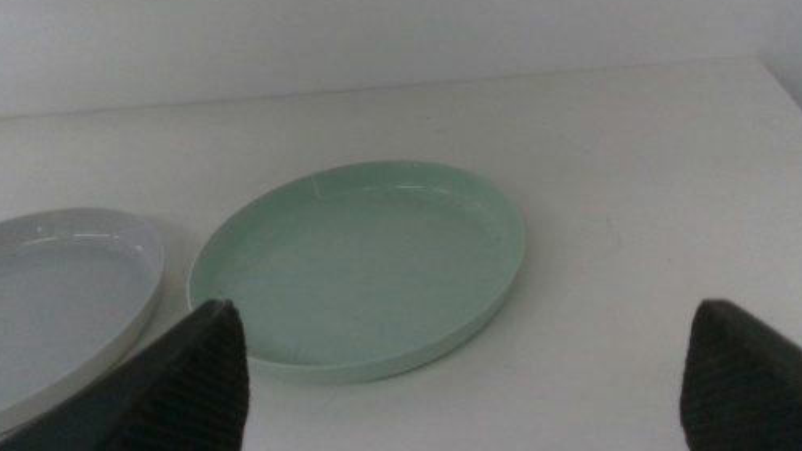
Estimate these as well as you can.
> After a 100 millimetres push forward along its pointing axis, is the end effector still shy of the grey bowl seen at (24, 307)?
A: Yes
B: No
A
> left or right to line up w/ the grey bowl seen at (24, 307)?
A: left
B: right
A
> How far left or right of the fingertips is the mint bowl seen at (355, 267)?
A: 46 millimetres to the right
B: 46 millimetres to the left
B
